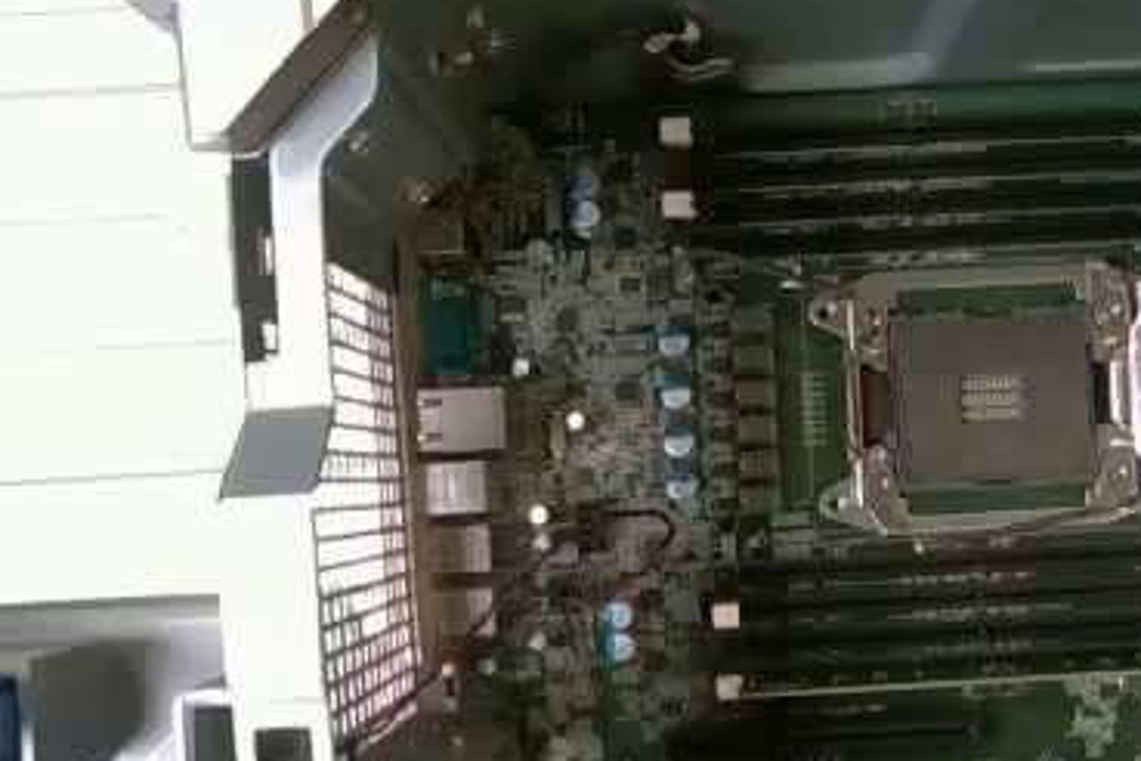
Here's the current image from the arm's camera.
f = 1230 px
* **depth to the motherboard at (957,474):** 355mm
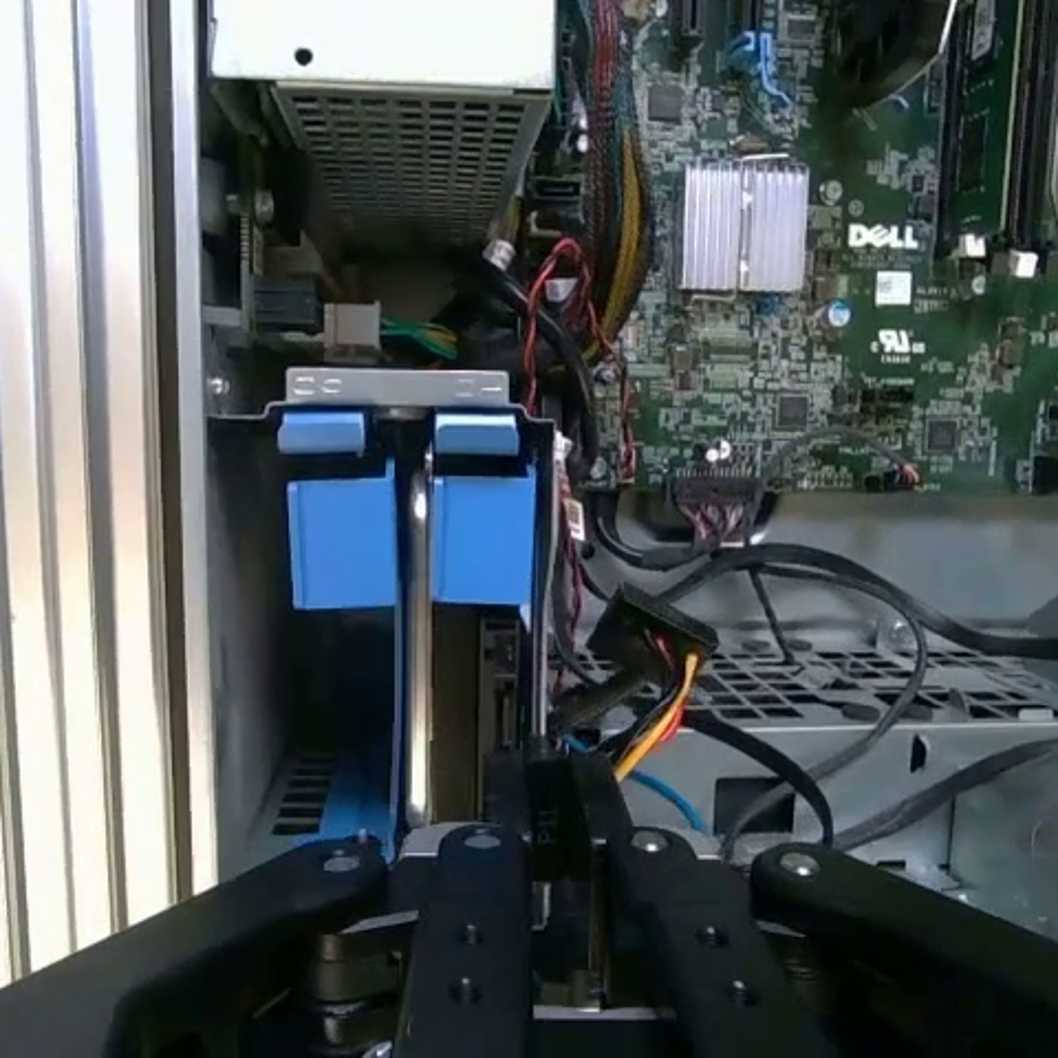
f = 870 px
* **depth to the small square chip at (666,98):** 301mm
